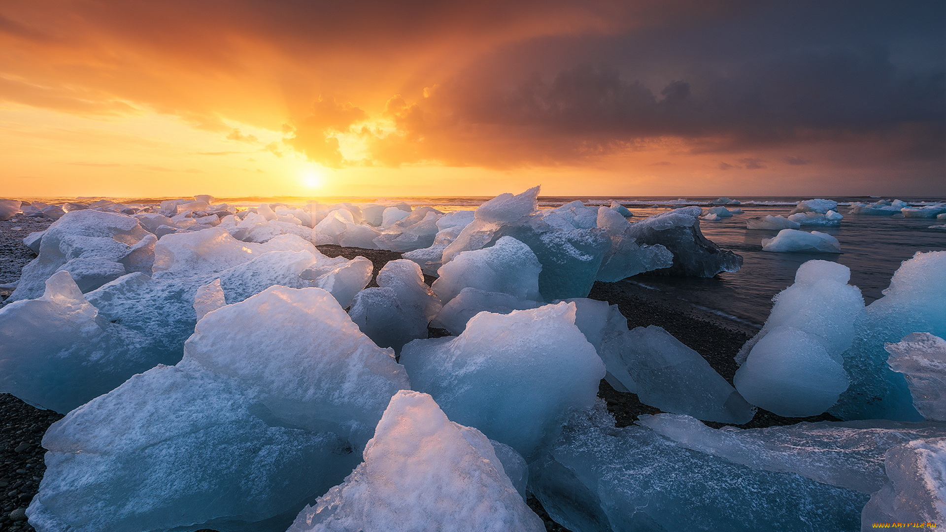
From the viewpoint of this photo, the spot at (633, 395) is 1.95 meters away.
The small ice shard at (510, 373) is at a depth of 1.56 meters.
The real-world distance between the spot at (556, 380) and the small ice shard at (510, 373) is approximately 0.16 meters.
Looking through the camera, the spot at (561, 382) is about 1.56 meters away.
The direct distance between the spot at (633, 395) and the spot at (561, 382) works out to 0.56 meters.
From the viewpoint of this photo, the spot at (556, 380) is 1.56 meters away.
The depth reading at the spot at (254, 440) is 1.38 meters.
